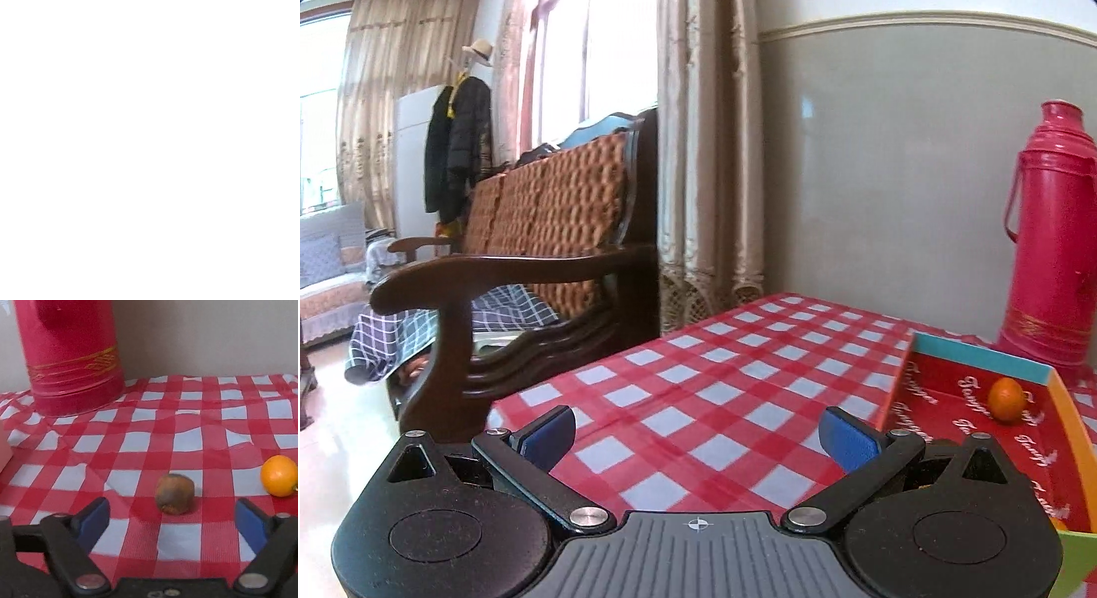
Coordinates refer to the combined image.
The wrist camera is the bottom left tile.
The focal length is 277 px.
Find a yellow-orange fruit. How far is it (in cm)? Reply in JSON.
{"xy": [280, 475], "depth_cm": 19.3}
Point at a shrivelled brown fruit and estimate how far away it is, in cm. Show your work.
Pixel: (175, 493)
Endpoints: (172, 515), (177, 473)
Size in the image = sqrt((177 - 172)**2 + (515 - 473)**2) = 42 px
Physical size ~ 3.0 cm
Distance from the camera = focal length * physical size / size in the image = 277 * 3.0 / 42 = 19.8 cm
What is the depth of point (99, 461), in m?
0.27
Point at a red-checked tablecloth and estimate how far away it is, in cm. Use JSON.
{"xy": [217, 422], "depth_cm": 29.9}
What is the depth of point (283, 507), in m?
0.19
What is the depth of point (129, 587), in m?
0.06
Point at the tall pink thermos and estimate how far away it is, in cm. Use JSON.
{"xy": [69, 308], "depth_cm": 29.5}
